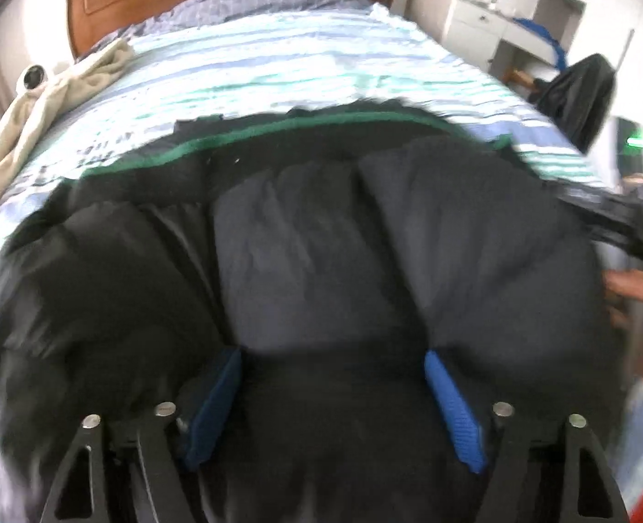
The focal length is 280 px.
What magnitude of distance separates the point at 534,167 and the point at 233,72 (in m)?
0.472

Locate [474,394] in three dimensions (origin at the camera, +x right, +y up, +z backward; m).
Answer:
(0.049, -0.042, -0.073)

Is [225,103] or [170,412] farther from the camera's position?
[225,103]

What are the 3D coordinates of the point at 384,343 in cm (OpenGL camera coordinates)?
(2.5, -3.3, -10.7)

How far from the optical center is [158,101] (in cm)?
30.8

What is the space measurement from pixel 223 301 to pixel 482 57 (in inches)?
72.23

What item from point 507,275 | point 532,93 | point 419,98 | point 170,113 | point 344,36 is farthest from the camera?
point 532,93

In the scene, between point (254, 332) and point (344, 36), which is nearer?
point (254, 332)

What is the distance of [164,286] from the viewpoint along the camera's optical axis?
0.363ft

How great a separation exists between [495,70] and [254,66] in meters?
1.659

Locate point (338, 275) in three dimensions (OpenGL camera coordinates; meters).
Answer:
(0.007, -0.006, -0.115)

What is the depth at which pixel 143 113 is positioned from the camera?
28.7 centimetres

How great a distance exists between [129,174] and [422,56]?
64.0 centimetres

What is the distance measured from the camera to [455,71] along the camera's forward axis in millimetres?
434

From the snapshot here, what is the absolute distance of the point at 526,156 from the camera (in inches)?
11.43

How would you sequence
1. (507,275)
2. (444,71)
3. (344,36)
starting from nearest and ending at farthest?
(507,275) < (444,71) < (344,36)

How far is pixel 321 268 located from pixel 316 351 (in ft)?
0.110

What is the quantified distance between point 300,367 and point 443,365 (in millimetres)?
55

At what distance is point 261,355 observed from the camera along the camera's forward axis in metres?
0.111

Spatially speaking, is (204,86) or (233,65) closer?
(204,86)

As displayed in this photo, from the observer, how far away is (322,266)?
4.58 inches

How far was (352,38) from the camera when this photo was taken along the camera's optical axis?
0.550 meters

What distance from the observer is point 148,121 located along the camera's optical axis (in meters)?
0.277
